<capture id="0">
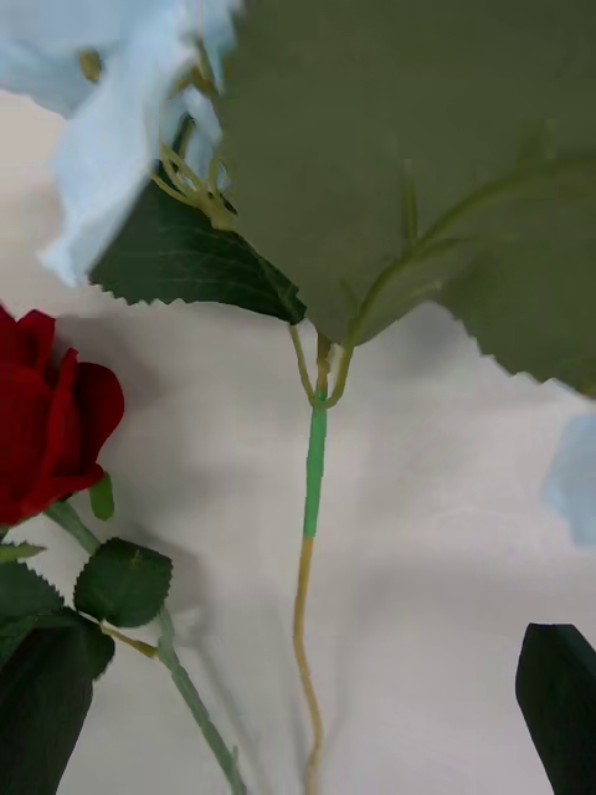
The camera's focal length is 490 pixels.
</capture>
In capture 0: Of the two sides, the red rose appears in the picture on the left.
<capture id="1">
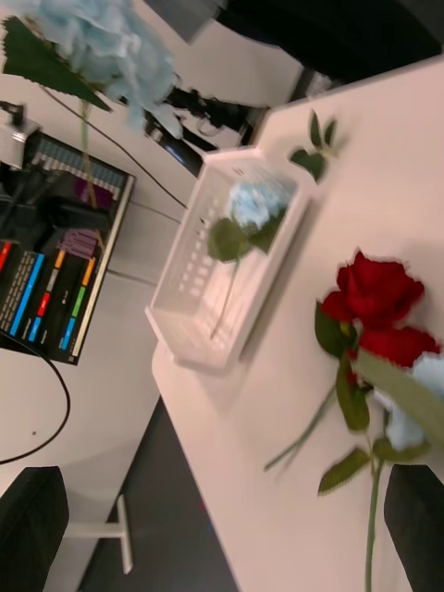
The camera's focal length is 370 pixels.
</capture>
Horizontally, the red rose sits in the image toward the right.
